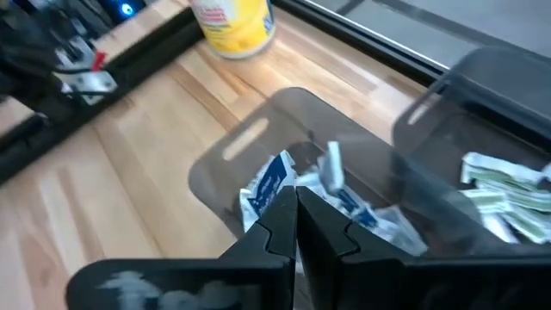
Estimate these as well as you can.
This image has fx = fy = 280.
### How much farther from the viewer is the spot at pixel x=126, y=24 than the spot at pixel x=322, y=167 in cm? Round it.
24 cm

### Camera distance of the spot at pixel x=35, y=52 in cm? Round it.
36 cm

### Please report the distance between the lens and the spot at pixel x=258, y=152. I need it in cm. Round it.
30 cm

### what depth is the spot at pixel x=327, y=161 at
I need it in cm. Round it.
28 cm

